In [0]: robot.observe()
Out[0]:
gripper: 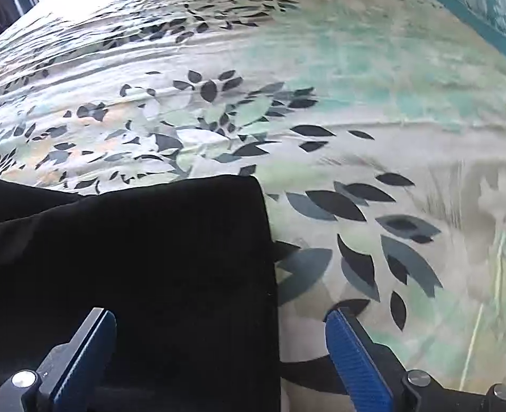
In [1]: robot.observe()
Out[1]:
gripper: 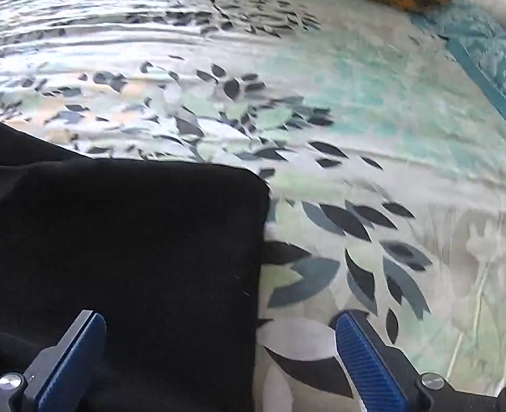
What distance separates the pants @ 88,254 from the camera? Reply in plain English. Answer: It's 0.170 meters away.
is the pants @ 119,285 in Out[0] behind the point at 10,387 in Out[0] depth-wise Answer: yep
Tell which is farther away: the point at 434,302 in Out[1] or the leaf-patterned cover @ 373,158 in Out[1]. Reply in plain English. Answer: The leaf-patterned cover @ 373,158 in Out[1] sits farther back.
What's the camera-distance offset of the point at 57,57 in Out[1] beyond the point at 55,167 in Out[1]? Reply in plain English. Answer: It's 0.188 meters deeper.
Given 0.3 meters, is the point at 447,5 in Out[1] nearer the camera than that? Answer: nope
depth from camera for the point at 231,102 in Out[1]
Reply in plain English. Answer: 0.337 meters from the camera.
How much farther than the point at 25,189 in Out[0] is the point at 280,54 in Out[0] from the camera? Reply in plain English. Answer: That's about 0.179 meters.
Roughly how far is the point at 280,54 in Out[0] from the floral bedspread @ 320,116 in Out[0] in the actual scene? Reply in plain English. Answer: They're about 0.160 meters apart.
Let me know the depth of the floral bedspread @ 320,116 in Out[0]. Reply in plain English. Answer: 0.304 meters or so.
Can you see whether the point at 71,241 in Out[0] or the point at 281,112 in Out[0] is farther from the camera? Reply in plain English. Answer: The point at 281,112 in Out[0] is deeper.
